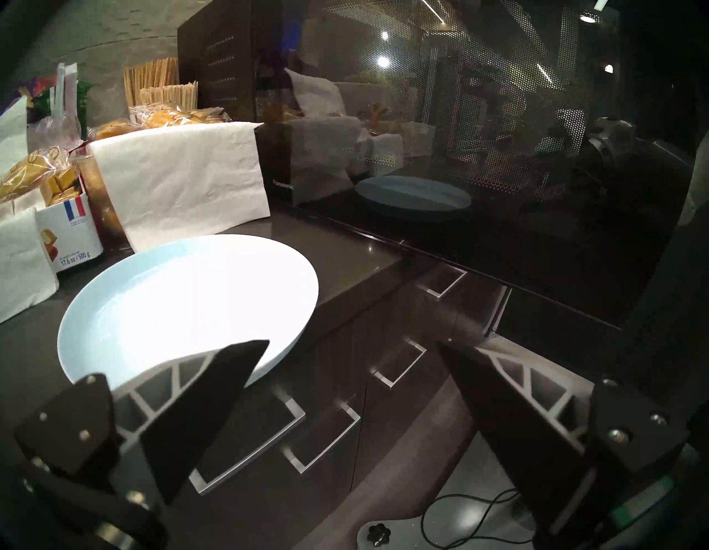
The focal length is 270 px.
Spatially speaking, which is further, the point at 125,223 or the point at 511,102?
the point at 125,223

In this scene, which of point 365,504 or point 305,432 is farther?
point 365,504

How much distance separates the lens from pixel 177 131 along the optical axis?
9.10 inches

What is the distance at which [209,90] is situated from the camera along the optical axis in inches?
15.43

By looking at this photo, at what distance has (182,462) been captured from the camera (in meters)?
0.062

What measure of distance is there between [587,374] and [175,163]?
1.612 m

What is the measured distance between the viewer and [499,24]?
15.2 centimetres

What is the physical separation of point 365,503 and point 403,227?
880 mm

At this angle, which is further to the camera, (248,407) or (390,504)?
(390,504)

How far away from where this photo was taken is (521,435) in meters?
0.064

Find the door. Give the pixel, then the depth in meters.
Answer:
(479,154), 0.203 meters

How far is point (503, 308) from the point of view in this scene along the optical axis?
4.175 ft

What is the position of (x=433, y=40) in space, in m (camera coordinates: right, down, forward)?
(0.063, -0.182, 0.183)

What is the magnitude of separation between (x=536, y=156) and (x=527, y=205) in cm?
3.6

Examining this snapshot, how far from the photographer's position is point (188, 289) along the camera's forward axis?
22.5cm

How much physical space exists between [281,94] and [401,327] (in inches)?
13.35

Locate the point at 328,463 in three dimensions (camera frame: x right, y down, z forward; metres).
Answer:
(-0.040, 0.320, 0.422)

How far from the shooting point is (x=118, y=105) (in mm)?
432
